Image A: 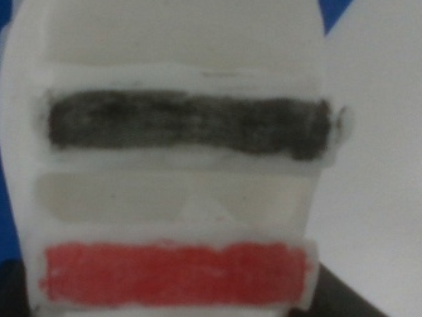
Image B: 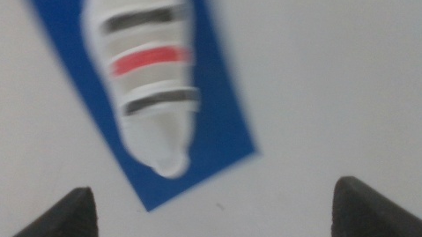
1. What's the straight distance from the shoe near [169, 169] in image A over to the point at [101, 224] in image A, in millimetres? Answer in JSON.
{"result_mm": 14}
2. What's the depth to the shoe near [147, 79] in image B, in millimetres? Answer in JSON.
{"result_mm": 222}
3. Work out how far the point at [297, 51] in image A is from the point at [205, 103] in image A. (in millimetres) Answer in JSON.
{"result_mm": 67}
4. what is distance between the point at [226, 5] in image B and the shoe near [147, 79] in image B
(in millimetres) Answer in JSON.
{"result_mm": 76}
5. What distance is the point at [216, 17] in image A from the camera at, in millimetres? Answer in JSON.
{"result_mm": 89}
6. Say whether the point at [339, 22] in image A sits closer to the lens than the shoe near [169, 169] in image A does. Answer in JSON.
{"result": false}
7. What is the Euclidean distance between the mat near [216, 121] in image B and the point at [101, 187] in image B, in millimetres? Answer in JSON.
{"result_mm": 95}
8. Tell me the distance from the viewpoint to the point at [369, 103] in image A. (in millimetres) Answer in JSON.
{"result_mm": 161}
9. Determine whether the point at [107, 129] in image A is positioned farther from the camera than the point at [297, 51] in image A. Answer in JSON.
{"result": false}
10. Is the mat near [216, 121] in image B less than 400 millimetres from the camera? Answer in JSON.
{"result": true}
